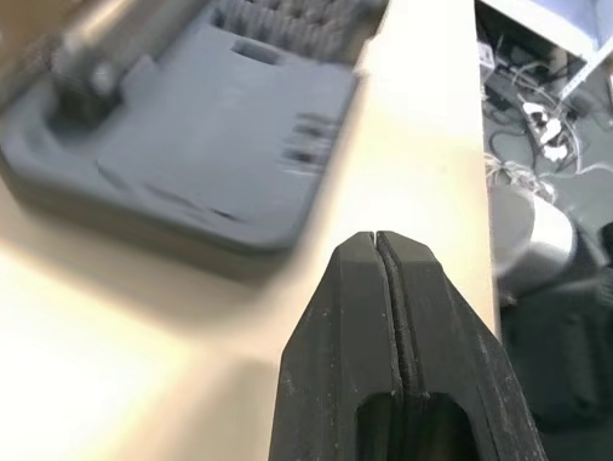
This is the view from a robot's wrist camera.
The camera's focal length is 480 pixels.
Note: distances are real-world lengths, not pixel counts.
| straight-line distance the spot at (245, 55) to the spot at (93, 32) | 6 cm. |
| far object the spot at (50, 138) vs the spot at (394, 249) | The spot at (50, 138). |
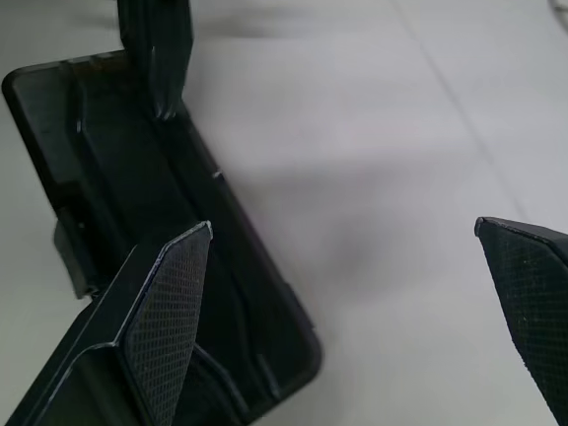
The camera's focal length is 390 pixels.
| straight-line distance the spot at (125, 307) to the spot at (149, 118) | 16 cm. |
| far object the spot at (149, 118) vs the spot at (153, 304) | The spot at (149, 118). |
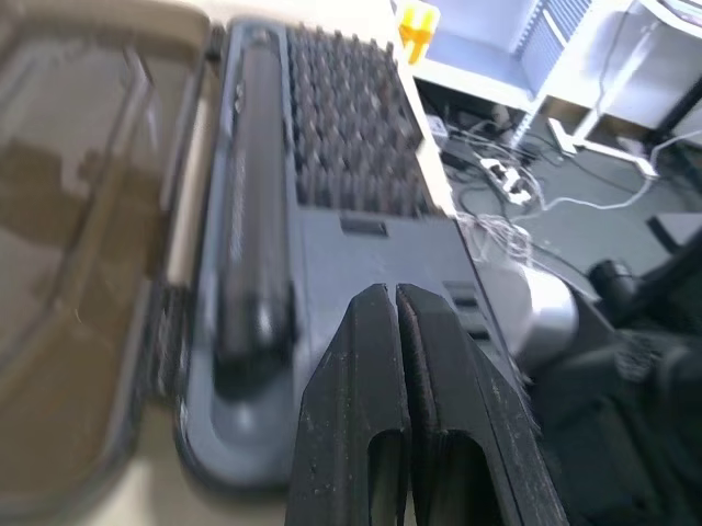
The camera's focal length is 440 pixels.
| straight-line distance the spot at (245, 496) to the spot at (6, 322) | 7 cm. |
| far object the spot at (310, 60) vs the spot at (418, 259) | The spot at (310, 60). |
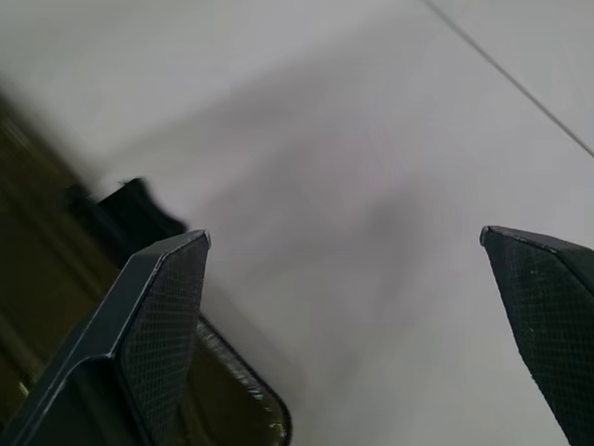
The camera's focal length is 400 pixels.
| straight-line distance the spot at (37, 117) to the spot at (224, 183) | 9 cm. |
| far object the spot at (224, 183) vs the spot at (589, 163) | The spot at (589, 163). |
